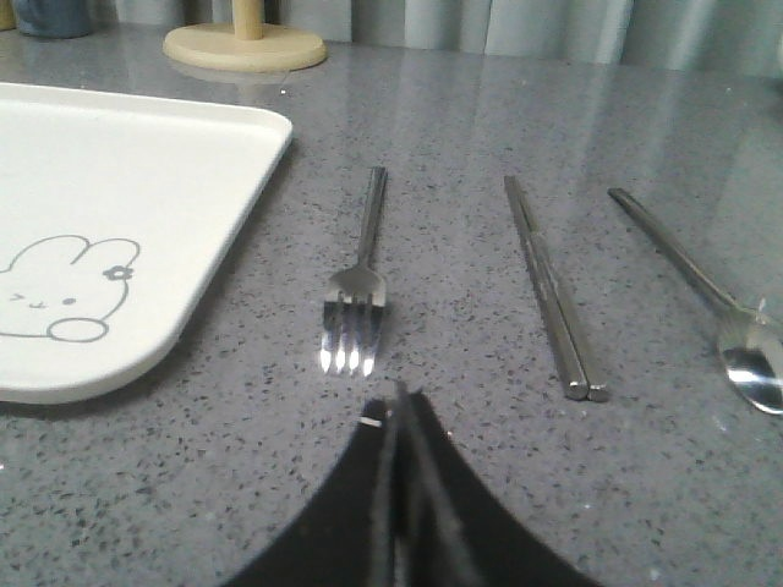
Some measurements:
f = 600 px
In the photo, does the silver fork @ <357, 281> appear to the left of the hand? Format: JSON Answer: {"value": true}
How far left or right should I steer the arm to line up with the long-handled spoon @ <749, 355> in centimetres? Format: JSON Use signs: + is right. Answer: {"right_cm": 14}
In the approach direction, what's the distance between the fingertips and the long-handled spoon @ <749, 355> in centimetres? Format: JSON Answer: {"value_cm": 11}
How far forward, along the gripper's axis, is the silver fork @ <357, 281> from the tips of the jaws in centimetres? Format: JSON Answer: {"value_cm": 12}
